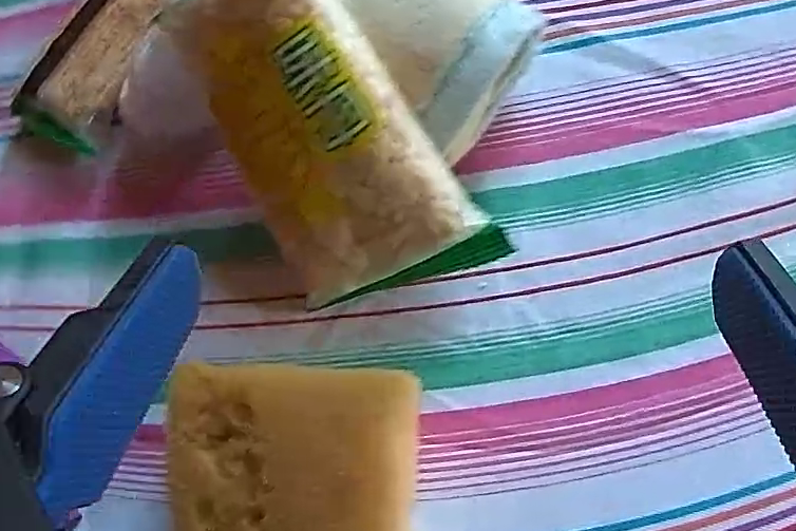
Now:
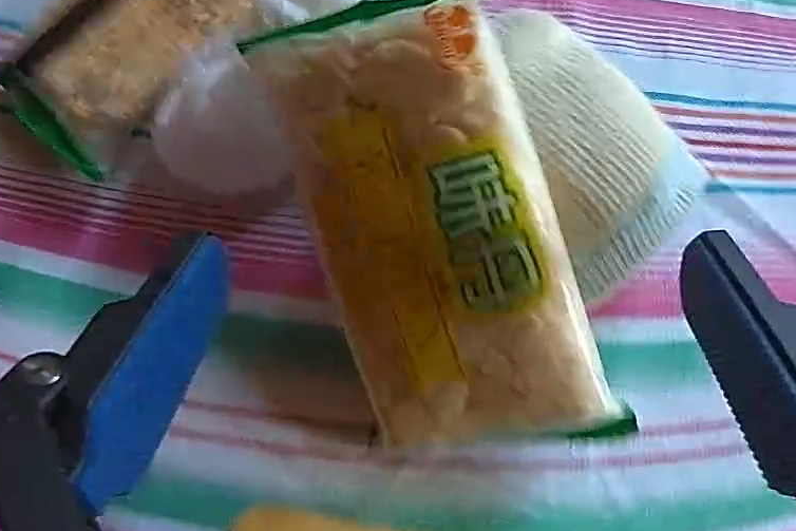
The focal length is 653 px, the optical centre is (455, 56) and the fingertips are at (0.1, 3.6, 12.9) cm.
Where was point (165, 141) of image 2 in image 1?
[129, 108]
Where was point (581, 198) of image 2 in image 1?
[410, 55]
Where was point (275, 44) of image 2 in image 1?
[171, 9]
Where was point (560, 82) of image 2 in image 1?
out of view
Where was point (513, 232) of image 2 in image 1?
[339, 81]
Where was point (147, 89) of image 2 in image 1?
[114, 80]
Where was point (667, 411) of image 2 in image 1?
[576, 241]
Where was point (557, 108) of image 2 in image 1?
out of view
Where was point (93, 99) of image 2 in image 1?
[78, 99]
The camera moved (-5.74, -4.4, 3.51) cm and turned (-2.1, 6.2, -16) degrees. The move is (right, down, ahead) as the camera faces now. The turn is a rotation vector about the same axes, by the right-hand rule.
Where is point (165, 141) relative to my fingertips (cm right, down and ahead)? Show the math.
Same point in image 1: (129, 108)
Lens distortion: too large to triangulate
Depth ≈ 14.6 cm
Right of the camera ≈ -7.0 cm
Down from the camera ≈ 2.1 cm
From the fingertips = (right, down, depth) − fingertips = (-7.0, 2.1, 14.6) − (0.1, 3.6, 12.9) = (-7.1, -1.5, 1.7) cm
Between the fingers? no
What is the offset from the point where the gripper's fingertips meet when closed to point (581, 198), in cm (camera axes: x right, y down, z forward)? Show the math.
Same point in image 1: (410, 55)
Lens distortion: small
Without the rotation = (410, 55) rotated by (2.1, -6.2, 16) degrees = (344, 9)
Disparity in x = 344 − 581 = -237 px
Pixels from centre = 344 − 455 = -111 px
Depth = (focal length × move right − pixels from centre × move ahead) ÷ disparity = (653 × (-5.74) − (-111) × 3.51) ÷ (-237) = (-3748.22 − (-389.61)) ÷ (-237) = -3358.61 ÷ (-237) = 14.2 cm
Right of the camera = (x − centre x) × depth ÷ focal length = (581 − 455) × 14.2 ÷ 653 = 2.7 cm
Down from the camera = (y − centre y) × depth ÷ focal length = (198 − 56) × 14.2 ÷ 653 = 3.1 cm
From the fingertips = (right, down, depth) − fingertips = (2.7, 3.1, 14.2) − (0.1, 3.6, 12.9) = (2.6, -0.5, 1.3) cm
Between the fingers? maybe
